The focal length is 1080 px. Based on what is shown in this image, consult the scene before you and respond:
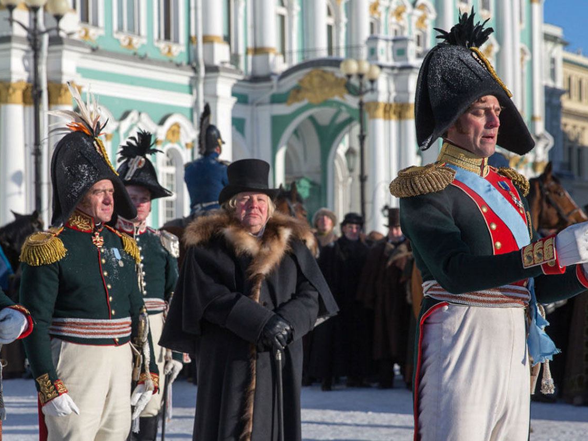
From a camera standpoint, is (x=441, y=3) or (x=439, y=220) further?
(x=441, y=3)

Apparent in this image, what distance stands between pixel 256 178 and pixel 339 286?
7062 millimetres

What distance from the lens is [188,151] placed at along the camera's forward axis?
80.1 ft

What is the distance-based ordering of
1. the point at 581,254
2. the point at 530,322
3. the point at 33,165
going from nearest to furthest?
the point at 581,254 → the point at 530,322 → the point at 33,165

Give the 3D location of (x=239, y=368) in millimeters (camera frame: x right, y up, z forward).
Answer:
(-269, -727, 5276)

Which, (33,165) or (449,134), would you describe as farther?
(33,165)

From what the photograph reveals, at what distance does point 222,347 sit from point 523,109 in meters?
35.7

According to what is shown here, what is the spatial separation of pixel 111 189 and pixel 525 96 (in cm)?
3620

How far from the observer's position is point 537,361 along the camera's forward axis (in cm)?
413

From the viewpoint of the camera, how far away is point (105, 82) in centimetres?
2220

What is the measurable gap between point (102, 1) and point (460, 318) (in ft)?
66.0

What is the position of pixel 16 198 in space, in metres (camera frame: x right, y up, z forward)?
(-5.25, 0.42, 20.25)

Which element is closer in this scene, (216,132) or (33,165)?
(216,132)

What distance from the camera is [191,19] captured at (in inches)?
983

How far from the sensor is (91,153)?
5357mm

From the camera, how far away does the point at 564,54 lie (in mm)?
64474

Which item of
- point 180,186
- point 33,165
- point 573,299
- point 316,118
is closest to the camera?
point 573,299

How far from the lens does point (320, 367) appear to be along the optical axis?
12091 millimetres

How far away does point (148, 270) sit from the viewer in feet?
22.8

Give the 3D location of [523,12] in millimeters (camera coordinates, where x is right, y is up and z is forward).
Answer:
(8547, 7725, 40286)

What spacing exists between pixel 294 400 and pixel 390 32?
91.0ft

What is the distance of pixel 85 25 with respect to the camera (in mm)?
22278

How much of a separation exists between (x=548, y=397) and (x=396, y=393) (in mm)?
1599
